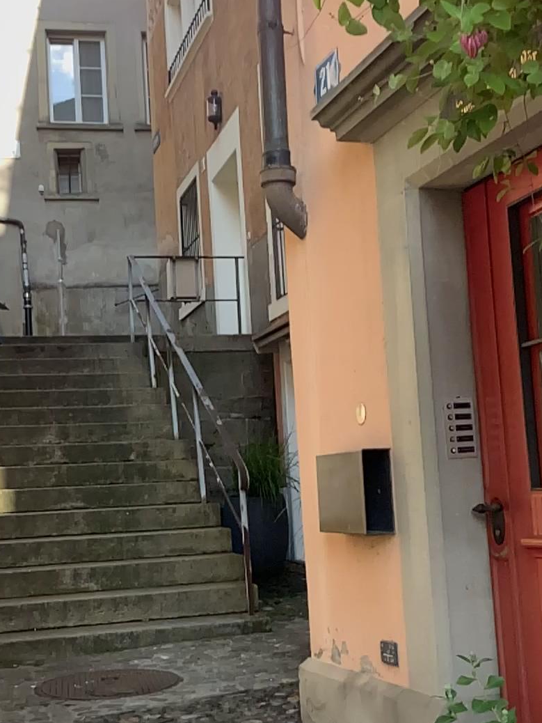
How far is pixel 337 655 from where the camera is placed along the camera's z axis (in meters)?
4.12

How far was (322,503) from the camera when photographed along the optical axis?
13.3 feet

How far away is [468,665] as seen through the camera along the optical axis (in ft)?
7.27

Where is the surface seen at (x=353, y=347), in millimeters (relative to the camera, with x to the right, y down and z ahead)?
(312, -53, 4194)

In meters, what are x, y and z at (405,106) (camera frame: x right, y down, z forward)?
(0.41, -0.77, 3.41)

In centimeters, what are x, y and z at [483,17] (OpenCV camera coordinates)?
(35, -56, 183)

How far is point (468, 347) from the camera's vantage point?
3.52 metres

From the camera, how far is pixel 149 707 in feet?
15.6

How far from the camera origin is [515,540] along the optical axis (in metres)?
3.37

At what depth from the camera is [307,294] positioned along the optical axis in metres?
4.23

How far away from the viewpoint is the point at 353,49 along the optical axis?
147 inches

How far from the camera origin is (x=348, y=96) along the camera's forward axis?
11.4ft
